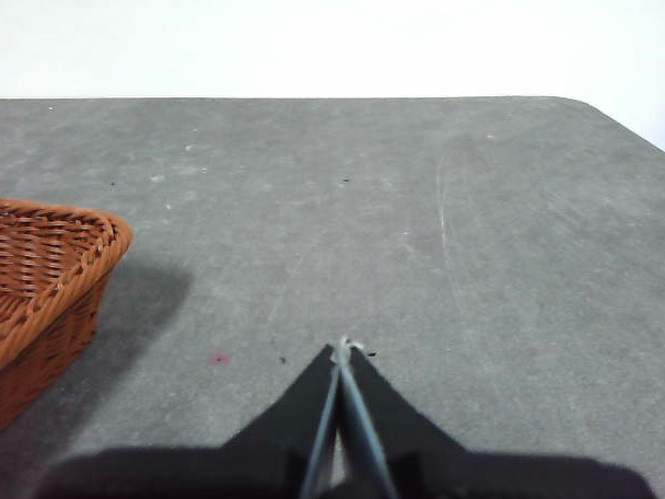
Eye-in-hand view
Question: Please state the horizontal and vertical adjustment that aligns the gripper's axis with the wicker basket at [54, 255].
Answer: left: 0.175 m / down: 0.033 m

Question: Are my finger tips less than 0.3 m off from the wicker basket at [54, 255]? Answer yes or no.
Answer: yes

